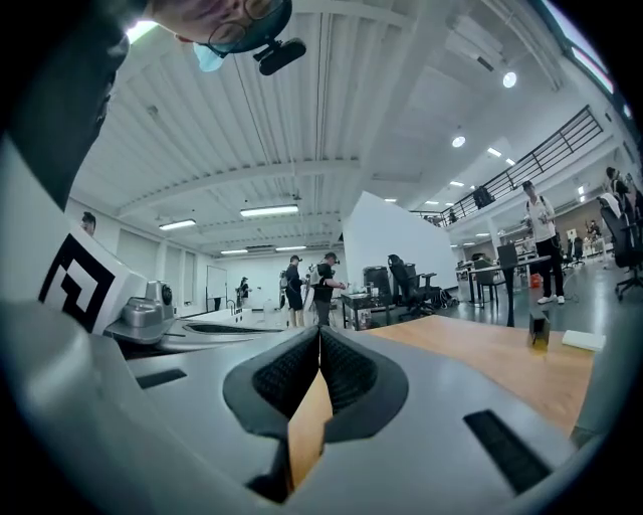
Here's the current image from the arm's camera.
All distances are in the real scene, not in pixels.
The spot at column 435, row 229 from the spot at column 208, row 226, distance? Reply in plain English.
Roughly 7.25 m in a straight line.
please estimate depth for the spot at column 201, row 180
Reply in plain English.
About 1.97 m from the camera.
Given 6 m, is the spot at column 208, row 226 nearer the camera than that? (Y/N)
Y
